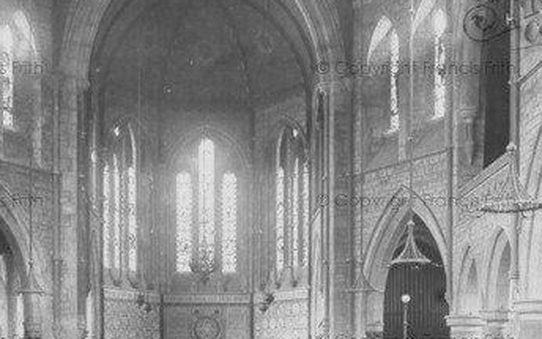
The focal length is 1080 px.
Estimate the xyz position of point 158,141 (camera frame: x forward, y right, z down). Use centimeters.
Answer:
(4189, -437, -110)

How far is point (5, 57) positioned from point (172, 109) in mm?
13300

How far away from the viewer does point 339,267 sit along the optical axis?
31.3m

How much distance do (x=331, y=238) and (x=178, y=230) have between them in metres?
12.3

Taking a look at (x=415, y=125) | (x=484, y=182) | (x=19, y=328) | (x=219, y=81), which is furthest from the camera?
(x=219, y=81)

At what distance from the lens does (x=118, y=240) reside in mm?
39307

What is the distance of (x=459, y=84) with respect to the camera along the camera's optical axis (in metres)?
25.5

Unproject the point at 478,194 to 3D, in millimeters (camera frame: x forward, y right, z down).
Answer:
(23851, 4497, 553)

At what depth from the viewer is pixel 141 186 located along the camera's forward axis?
40994mm

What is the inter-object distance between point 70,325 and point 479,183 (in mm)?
13018

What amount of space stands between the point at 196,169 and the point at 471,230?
794 inches

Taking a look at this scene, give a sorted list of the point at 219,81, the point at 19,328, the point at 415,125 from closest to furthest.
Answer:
the point at 415,125 < the point at 19,328 < the point at 219,81

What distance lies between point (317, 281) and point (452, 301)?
1037 cm

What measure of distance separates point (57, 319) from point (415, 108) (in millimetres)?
11555

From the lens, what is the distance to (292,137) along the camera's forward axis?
40.6 meters

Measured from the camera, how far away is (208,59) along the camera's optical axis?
4138 centimetres

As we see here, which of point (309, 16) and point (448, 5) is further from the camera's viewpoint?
point (309, 16)

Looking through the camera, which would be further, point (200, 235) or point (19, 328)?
point (200, 235)

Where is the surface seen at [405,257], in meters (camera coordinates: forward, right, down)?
(19.44, 2.40, 1.57)

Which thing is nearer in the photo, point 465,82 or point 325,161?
point 465,82

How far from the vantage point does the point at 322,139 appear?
112ft

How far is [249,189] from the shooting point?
4224 centimetres

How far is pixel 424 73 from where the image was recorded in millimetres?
28762
